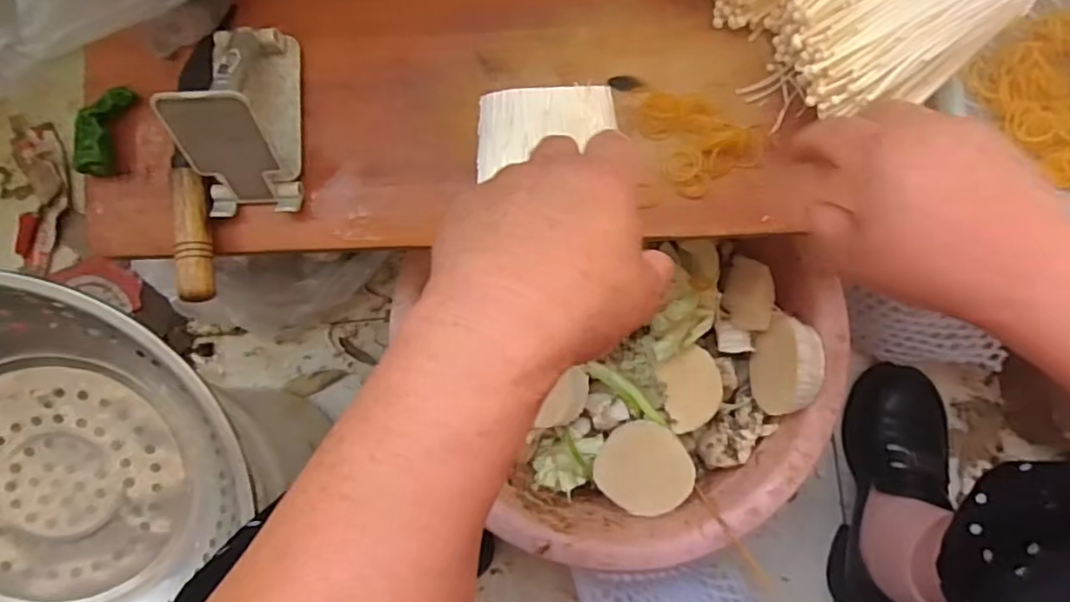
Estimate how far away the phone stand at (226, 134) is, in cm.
44.1
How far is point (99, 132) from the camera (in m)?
0.466
